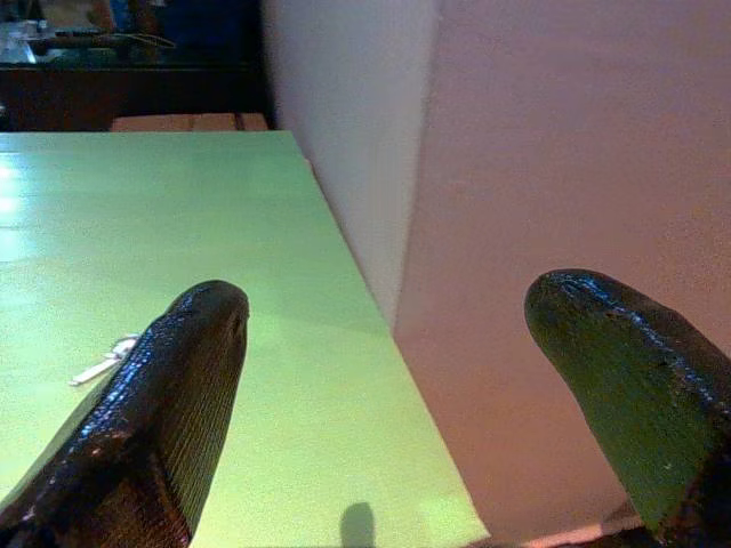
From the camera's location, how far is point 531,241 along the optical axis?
0.295m

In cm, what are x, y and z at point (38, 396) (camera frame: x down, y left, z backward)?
(7.1, 18.4, -26.1)

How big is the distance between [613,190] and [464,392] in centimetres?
19.1

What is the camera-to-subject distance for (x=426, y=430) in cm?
26.9

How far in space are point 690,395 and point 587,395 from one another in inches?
0.95

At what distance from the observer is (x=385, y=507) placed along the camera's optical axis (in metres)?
0.229

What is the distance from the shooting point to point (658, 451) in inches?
2.63

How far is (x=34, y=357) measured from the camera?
28.4cm

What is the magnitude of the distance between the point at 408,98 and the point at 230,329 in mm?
188

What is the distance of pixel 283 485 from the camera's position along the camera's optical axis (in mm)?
233

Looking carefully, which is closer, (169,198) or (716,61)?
(716,61)

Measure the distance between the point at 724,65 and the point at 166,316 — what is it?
1.017 feet

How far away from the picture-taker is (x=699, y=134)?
273 millimetres

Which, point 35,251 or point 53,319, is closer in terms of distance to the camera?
point 53,319

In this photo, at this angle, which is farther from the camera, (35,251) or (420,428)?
(35,251)

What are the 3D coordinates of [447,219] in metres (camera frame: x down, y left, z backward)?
(-0.030, -0.049, -0.271)

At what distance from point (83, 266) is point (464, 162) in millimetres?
304

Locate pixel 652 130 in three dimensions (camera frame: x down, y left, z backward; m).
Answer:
(-0.081, -0.167, -0.264)

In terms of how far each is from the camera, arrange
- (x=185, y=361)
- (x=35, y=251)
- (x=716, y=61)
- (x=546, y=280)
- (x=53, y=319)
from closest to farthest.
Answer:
(x=185, y=361) < (x=546, y=280) < (x=716, y=61) < (x=53, y=319) < (x=35, y=251)

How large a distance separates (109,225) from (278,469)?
29.4 centimetres

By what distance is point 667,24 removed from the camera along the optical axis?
0.228 m

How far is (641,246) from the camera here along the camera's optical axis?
0.319m

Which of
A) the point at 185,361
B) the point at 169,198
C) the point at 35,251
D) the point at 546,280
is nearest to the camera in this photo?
the point at 185,361
